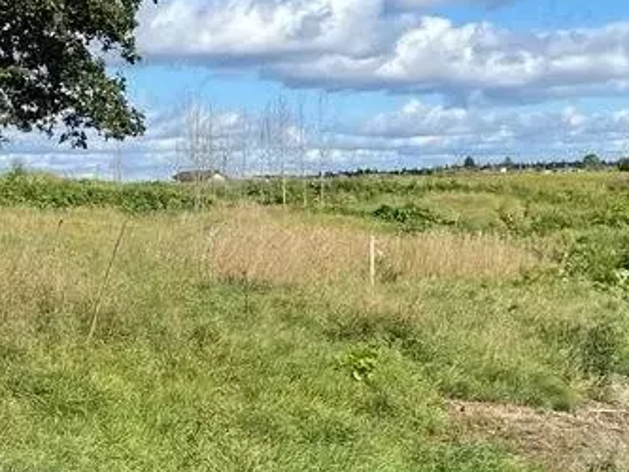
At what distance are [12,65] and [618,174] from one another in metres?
50.9

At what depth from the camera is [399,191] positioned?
44432 mm

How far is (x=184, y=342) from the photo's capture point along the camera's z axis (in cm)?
930

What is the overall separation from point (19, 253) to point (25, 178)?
21849 millimetres

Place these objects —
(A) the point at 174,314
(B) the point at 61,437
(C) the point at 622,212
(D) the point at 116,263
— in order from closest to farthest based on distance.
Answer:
(B) the point at 61,437 → (A) the point at 174,314 → (D) the point at 116,263 → (C) the point at 622,212

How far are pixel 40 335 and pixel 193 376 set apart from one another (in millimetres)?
1223

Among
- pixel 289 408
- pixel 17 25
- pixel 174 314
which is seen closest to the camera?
pixel 289 408

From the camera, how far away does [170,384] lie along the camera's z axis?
807cm

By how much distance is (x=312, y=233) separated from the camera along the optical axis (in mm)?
17773

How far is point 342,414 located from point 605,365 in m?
3.98

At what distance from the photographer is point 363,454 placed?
7.09 metres

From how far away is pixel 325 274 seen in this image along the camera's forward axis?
13.9 metres

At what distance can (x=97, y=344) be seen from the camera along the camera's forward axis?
883cm

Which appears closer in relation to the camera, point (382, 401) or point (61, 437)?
point (61, 437)

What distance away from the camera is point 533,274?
57.4 feet

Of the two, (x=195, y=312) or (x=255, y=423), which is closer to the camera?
(x=255, y=423)

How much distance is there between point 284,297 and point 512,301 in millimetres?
2972

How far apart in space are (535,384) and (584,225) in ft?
68.8

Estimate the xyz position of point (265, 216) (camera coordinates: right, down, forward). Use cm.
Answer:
(-91, -37, 2157)

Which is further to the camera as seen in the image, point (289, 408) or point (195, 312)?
point (195, 312)

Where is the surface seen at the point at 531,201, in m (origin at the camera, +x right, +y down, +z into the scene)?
(7.31, -1.24, 41.55)

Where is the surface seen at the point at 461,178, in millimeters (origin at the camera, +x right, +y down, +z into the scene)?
(6546, -2646, 54623)

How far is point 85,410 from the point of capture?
7230mm
